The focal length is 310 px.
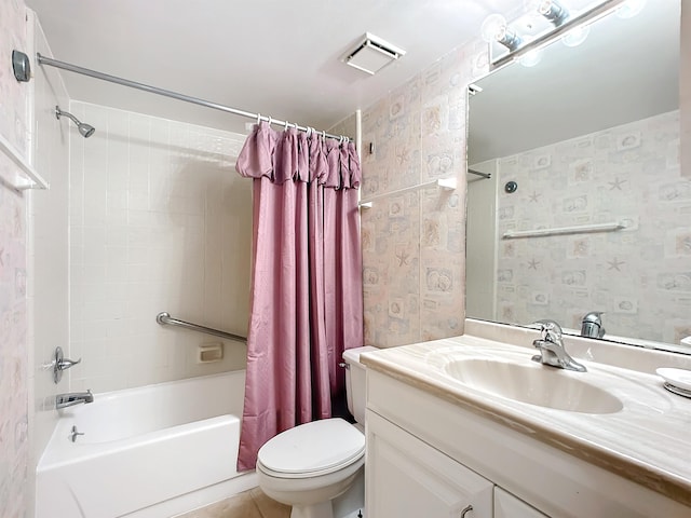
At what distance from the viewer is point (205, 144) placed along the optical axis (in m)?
2.16

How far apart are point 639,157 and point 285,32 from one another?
1.28m

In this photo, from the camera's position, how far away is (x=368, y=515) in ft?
3.28

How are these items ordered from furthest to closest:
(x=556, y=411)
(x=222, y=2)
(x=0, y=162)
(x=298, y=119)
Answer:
(x=298, y=119)
(x=222, y=2)
(x=0, y=162)
(x=556, y=411)

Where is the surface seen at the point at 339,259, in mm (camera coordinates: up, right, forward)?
(-3, -35, 1825)

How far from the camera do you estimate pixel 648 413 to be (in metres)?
0.60

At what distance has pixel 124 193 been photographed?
191 cm

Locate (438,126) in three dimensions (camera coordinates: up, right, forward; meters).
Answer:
(0.60, 0.43, 1.40)

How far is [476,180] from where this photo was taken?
4.13 ft

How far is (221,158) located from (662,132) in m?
2.26

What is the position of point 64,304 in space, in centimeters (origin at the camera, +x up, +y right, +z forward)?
(-25, -151, 166)

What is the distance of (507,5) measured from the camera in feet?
3.67

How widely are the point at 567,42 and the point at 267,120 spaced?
49.9 inches

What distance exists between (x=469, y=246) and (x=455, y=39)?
855mm

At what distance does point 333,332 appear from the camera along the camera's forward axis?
1776 mm

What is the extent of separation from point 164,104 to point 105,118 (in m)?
0.40

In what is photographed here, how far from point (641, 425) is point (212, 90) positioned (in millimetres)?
2048

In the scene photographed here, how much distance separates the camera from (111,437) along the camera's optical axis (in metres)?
1.73

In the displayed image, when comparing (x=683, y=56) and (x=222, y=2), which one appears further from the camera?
(x=222, y=2)

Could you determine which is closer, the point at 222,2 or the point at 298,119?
the point at 222,2

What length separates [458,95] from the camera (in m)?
1.33

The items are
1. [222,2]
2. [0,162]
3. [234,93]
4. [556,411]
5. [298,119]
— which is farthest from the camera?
[298,119]

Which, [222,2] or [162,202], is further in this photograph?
[162,202]
